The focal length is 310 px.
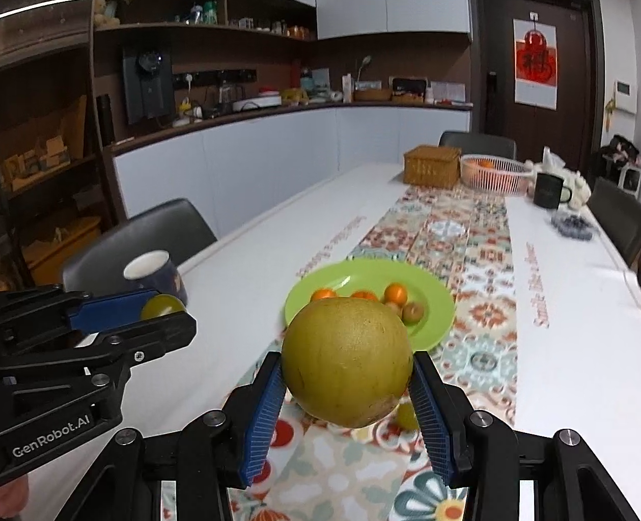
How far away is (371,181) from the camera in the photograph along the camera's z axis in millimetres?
981

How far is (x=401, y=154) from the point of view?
1.932 m

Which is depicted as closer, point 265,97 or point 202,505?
point 202,505

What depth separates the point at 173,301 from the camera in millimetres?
150

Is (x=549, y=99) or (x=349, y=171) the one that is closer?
(x=349, y=171)

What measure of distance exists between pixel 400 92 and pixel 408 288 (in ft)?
6.270

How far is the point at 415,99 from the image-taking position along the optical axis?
1797 mm

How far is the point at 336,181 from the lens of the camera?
1009 millimetres

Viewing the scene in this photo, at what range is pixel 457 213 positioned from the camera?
70.2 cm

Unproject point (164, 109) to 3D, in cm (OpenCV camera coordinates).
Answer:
(-75.8, -72.3, 125.0)

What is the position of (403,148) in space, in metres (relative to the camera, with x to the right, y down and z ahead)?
(0.528, -0.732, 1.909)

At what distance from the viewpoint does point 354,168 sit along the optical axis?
1.166 meters

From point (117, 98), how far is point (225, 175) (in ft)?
2.259

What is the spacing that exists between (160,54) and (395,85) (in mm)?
1530

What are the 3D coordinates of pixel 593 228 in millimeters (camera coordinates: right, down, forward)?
(639, -86, 531)

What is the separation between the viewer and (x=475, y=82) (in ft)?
5.552

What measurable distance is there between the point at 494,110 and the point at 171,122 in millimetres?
2098

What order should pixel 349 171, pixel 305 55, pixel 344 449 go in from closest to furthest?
pixel 344 449
pixel 349 171
pixel 305 55

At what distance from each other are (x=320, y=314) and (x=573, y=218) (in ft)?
2.575

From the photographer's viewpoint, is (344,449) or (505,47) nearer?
(344,449)

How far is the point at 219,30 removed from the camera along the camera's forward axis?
1253mm

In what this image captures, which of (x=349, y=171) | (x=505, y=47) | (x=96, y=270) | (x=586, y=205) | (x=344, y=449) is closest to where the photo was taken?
(x=344, y=449)

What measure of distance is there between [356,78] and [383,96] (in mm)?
346
